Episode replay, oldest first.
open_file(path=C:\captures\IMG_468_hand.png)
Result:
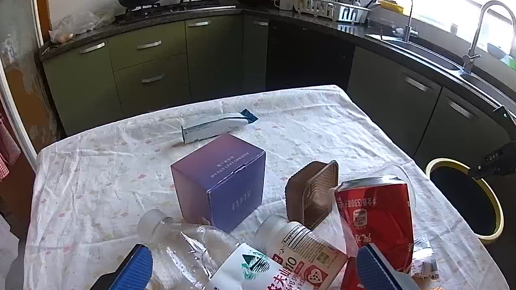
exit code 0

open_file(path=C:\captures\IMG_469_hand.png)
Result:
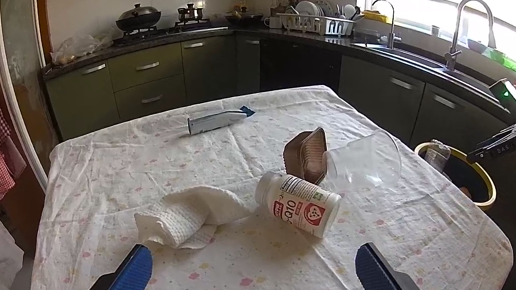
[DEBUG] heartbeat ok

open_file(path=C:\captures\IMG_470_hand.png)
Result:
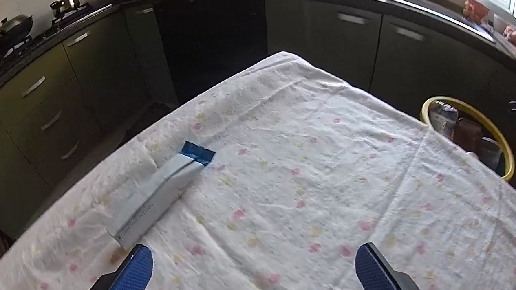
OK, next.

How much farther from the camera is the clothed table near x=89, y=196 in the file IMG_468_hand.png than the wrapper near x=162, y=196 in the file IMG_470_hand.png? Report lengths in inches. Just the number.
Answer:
3.2
